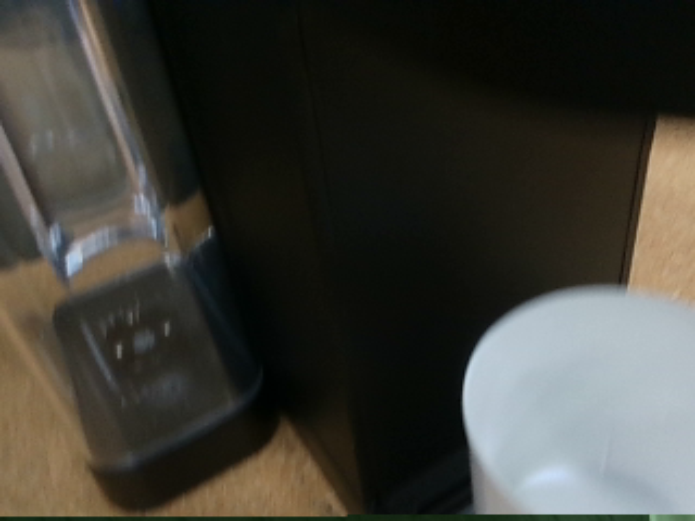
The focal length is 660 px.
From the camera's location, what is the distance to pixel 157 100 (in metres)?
0.197

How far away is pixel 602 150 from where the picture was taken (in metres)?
0.195

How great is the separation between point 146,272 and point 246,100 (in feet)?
0.261

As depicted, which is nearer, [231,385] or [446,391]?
[446,391]

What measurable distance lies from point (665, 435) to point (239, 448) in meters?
0.165

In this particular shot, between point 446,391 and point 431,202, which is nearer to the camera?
point 431,202

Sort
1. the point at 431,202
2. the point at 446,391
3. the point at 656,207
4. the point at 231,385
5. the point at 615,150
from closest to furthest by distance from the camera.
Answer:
the point at 431,202 → the point at 615,150 → the point at 446,391 → the point at 231,385 → the point at 656,207

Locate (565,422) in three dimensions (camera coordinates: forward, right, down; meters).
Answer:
(0.205, 0.063, 0.050)

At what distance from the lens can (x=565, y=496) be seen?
0.706ft

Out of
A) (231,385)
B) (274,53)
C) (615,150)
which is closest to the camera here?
(274,53)

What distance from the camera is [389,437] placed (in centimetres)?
21.6

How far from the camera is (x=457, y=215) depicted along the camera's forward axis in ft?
0.585

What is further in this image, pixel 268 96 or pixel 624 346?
pixel 624 346

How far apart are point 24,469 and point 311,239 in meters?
0.211

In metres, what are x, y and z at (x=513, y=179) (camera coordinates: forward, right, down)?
(0.182, 0.042, -0.022)

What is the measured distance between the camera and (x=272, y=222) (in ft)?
0.611

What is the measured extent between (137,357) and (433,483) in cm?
11.3

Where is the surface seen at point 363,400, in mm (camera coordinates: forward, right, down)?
(201, 2, 43)

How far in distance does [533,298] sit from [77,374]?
157 millimetres

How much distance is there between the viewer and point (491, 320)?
21.0 cm

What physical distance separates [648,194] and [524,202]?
0.772 feet

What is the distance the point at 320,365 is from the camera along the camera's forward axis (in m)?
0.208

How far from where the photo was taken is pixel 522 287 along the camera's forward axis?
0.688ft
